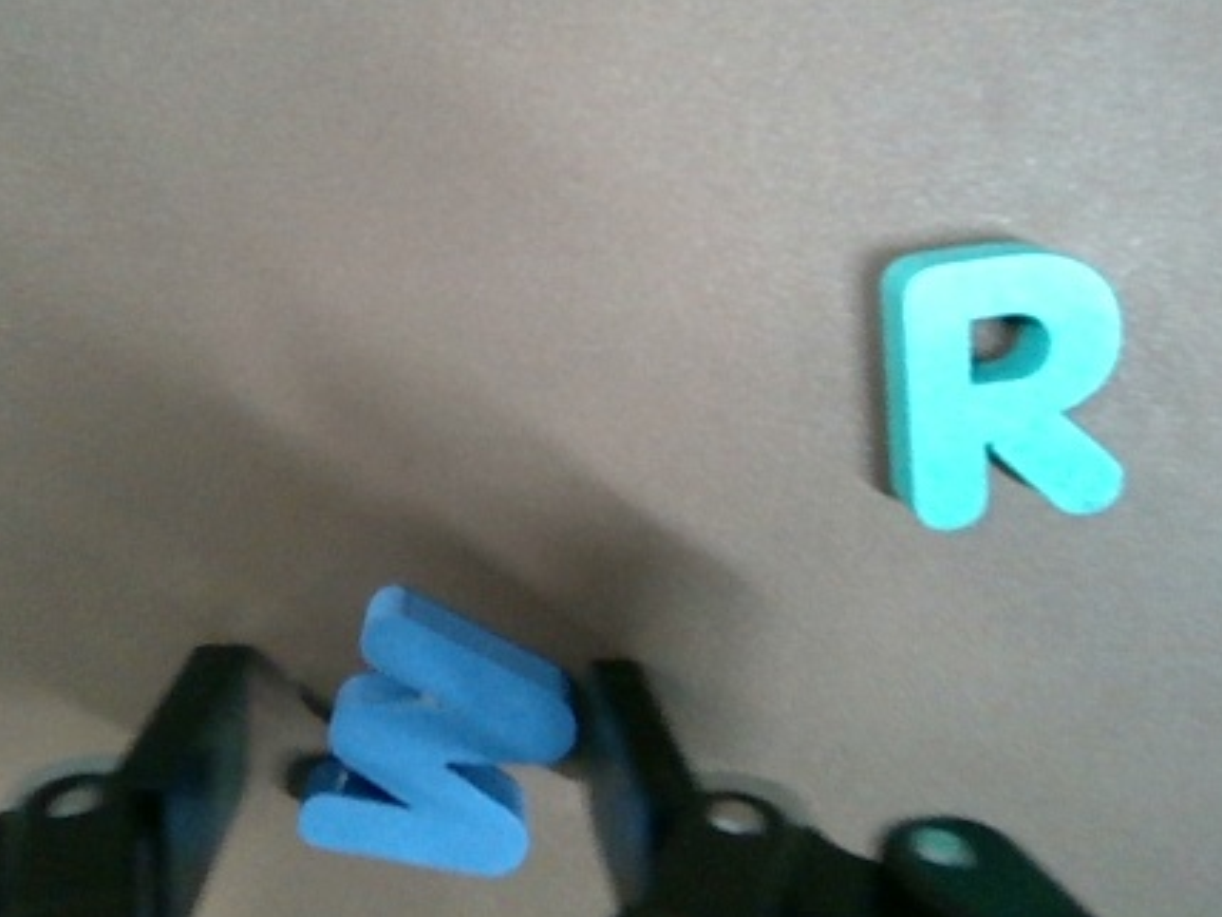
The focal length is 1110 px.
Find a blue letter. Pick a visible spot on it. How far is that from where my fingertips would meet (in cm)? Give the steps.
Where the fingertips would meet: at (418, 742), depth ≈ 16.4 cm
Blue letter: at (964, 411), depth ≈ 13.1 cm
Ahead = object depth - fingertip depth = 13.1 - 16.4 = -3.3 cm
Right of the fingertips ≈ 6.7 cm
Down from the fingertips ≈ -5.2 cm
Straight-line distance = √(ahead² + right² + down²) = √((-3.3)² + 6.7² + (-5.2)²) = 9.1 cm
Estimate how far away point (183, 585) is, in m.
0.15
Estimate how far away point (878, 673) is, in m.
0.15
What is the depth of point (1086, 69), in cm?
12.7
